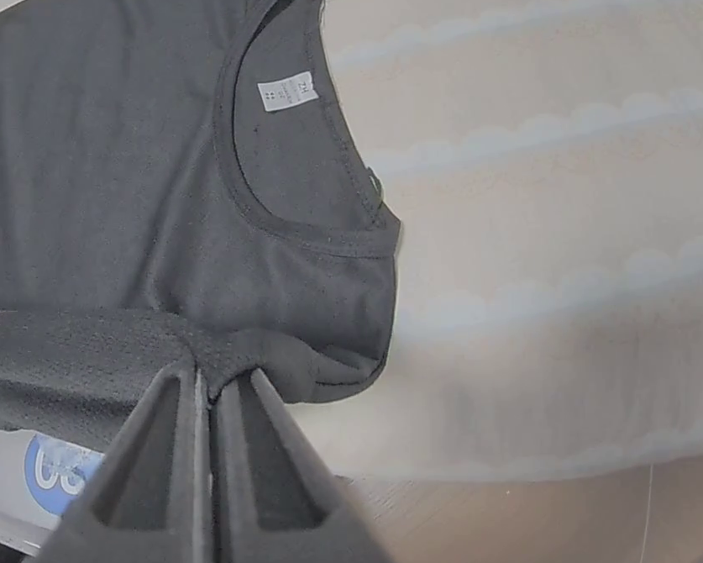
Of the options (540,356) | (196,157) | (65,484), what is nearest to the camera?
(540,356)

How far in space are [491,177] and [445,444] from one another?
0.120 meters

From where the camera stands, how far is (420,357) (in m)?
0.202

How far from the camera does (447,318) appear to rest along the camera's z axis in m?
0.203

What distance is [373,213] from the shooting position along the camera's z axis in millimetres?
211

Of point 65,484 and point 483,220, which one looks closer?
point 483,220

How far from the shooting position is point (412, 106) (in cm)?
22.6

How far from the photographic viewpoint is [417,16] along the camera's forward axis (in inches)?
9.36

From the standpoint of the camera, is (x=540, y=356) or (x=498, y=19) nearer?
(x=540, y=356)

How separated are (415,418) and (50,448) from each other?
361 mm

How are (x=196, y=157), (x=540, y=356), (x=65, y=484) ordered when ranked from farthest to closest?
(x=65, y=484) > (x=196, y=157) > (x=540, y=356)

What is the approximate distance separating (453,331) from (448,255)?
3.4 centimetres

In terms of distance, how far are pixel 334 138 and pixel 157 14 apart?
18.5 cm

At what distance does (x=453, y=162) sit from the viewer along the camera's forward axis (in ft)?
0.711

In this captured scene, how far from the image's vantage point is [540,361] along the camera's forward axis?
0.195 metres

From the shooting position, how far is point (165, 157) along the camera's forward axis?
9.06 inches

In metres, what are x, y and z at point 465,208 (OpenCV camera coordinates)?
(0.054, -0.032, 0.211)

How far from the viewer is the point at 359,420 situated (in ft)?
0.669

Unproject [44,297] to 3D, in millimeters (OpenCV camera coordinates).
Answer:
(-176, 20, 219)

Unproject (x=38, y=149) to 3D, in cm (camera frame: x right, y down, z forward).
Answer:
(-21.9, -8.4, 24.4)

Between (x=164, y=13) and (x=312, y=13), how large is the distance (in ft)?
0.395

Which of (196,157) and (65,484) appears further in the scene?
(65,484)
